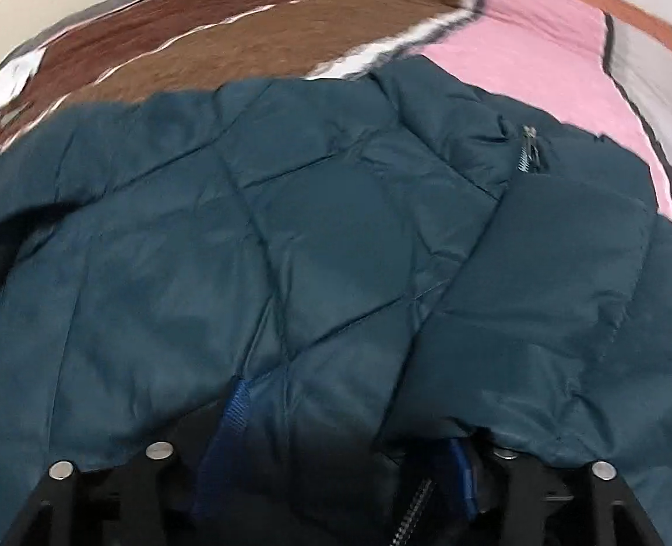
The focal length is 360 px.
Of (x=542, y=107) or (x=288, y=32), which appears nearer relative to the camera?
(x=542, y=107)

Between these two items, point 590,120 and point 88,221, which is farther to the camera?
point 590,120

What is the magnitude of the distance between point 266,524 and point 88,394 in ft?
0.243

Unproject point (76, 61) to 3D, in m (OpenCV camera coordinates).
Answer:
(-0.414, -0.352, 0.381)

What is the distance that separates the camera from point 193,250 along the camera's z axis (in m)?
0.139

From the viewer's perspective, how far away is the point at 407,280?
0.139 meters

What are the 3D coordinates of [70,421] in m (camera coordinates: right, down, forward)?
(-0.092, 0.049, 0.089)

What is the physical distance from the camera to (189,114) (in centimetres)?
18.9

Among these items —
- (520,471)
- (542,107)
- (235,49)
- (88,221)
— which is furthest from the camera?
(235,49)

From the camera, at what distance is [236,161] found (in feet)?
0.576

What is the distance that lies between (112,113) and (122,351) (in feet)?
0.526

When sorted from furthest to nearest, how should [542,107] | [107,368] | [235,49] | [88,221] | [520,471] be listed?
[235,49]
[542,107]
[88,221]
[107,368]
[520,471]

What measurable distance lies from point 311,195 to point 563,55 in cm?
76.0

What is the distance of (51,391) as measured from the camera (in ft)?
0.307

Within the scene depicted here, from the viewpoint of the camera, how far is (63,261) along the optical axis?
0.423 feet

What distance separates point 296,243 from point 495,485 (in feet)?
0.372

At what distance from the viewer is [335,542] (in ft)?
0.269

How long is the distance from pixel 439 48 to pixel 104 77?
1.372 ft

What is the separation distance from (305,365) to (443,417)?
4.8cm

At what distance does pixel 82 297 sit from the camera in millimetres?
119

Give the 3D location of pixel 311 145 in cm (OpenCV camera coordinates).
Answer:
(-1.3, -7.0, 18.7)

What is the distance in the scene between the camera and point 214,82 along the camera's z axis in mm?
280
